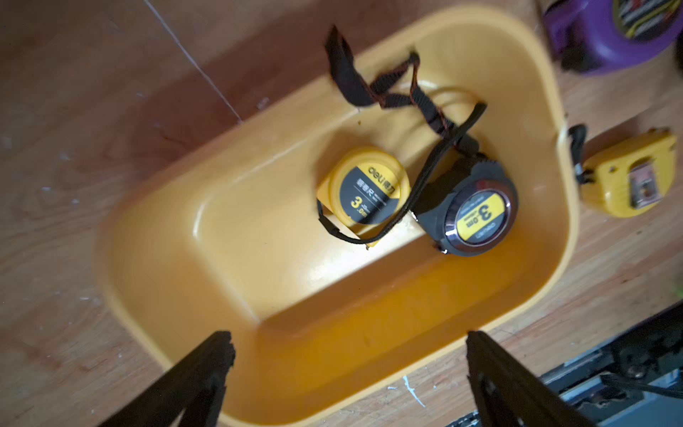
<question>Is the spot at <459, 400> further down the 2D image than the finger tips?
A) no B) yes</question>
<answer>B)</answer>
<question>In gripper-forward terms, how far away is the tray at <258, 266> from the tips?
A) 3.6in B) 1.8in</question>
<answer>A)</answer>
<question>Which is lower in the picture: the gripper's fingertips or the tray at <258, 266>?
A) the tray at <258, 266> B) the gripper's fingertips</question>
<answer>B)</answer>
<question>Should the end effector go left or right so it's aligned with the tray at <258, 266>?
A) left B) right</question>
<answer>A)</answer>
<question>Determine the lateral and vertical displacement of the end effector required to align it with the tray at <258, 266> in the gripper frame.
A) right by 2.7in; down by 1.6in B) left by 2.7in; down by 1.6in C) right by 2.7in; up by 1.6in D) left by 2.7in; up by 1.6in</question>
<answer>B)</answer>
